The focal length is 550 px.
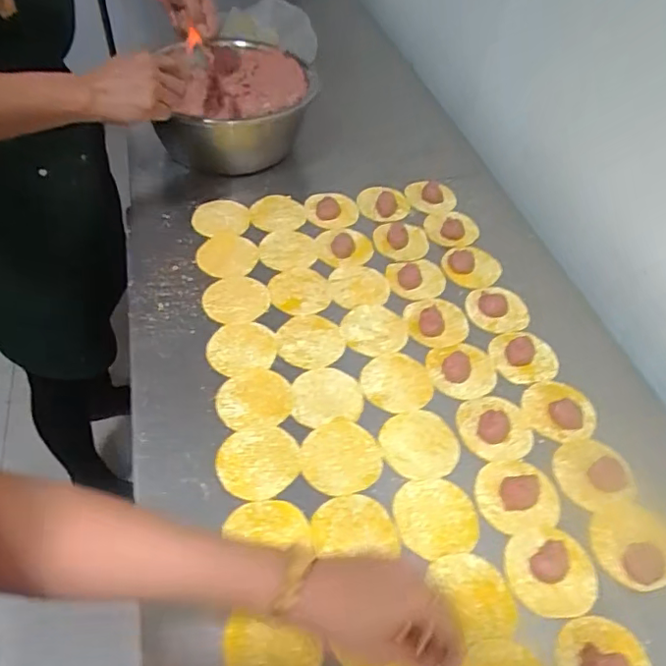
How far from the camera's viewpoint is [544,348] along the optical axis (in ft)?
2.271

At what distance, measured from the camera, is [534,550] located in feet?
1.731

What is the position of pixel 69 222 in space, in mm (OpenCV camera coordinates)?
(-372, -156, 781)

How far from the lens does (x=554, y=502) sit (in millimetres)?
563

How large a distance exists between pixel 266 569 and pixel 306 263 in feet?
1.586

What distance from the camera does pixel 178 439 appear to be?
58.4cm

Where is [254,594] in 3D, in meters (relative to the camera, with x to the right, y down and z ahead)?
(-0.049, 0.166, 0.350)

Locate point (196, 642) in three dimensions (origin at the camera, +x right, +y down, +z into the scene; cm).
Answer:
(-11.2, 25.6, 45.6)

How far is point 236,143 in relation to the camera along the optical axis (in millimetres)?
825

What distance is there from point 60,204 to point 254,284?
298mm

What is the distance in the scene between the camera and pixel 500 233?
0.860m

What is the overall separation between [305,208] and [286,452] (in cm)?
39.9

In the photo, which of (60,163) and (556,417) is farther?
(60,163)

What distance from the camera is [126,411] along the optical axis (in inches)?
58.24

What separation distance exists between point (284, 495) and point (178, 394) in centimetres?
16.9

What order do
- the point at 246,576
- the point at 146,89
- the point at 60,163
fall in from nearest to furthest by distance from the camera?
the point at 246,576
the point at 146,89
the point at 60,163

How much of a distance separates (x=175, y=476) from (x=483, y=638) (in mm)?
322

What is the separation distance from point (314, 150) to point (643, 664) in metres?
0.802

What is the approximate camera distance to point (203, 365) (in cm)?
64.2

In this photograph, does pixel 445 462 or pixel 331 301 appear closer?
pixel 445 462

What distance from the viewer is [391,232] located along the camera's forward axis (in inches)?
32.22

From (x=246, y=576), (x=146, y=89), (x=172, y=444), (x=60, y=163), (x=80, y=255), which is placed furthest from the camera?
(x=80, y=255)

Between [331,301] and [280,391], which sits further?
[331,301]
